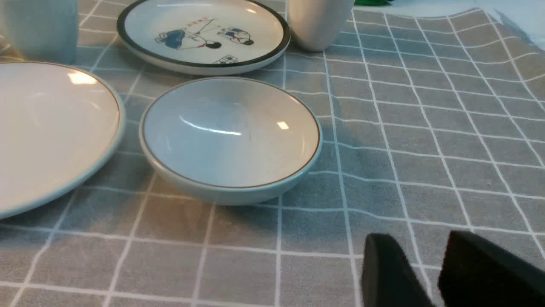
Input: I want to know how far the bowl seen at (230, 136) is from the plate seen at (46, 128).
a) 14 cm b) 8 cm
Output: a
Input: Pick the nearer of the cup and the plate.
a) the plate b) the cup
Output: a
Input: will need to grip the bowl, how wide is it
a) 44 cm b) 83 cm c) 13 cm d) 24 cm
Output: c
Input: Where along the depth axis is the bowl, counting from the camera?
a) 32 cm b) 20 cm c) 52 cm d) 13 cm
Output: a
